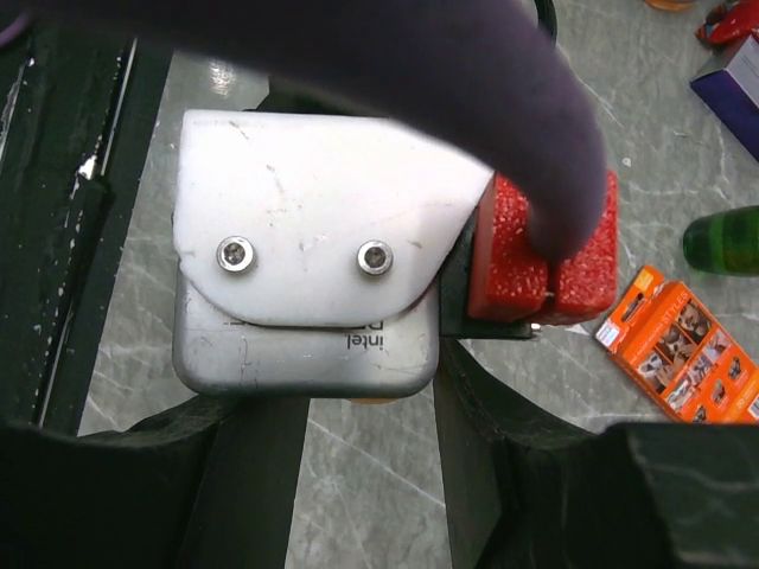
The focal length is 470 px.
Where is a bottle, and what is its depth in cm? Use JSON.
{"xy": [720, 242], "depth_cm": 44.5}
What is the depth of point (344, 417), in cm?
41.2
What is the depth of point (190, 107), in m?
0.382
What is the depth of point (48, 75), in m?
0.357
